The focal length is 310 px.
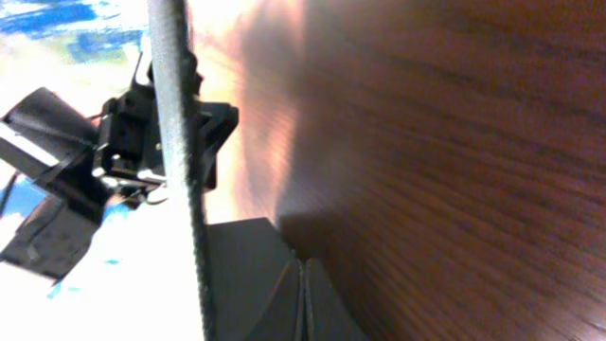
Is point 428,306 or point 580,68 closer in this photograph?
point 580,68

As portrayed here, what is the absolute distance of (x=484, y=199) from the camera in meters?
0.10

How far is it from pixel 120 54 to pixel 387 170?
3.418 ft

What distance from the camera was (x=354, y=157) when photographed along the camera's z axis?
16.2 centimetres

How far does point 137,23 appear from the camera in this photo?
0.92 meters

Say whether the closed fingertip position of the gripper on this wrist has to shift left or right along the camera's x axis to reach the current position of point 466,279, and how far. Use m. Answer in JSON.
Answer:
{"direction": "right", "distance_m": 0.058}

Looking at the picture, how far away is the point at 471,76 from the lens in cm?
10.1

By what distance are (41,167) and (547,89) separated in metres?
0.36

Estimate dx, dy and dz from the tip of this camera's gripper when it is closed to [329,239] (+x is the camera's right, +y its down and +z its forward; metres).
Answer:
(0.019, 0.009, 0.096)

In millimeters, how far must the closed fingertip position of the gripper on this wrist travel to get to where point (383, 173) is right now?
70

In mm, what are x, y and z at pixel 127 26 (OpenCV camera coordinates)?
(-519, -425, 914)

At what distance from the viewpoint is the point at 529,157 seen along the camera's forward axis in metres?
0.09

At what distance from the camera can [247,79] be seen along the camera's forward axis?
1.069 feet

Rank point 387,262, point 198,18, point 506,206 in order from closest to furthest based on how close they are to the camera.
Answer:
1. point 506,206
2. point 387,262
3. point 198,18

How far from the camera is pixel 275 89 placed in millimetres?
257

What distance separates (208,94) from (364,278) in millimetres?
474

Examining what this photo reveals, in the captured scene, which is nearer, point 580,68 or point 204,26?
point 580,68

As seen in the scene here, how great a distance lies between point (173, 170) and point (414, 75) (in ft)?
0.33

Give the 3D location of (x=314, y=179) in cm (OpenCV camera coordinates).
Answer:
(1.0, 0.7, 20.4)

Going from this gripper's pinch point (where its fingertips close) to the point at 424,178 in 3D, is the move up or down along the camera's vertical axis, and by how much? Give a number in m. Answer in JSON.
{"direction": "up", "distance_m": 0.031}

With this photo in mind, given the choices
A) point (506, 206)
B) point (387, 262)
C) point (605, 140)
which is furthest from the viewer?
point (387, 262)

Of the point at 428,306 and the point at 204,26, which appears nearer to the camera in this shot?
the point at 428,306

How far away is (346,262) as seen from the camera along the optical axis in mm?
176

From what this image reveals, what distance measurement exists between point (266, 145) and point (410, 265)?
7.25 inches

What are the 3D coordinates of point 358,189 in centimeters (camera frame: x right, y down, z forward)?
(3.1, 1.1, 16.2)

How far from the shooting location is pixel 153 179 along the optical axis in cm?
23.8

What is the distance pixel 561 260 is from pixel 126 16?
3.675ft
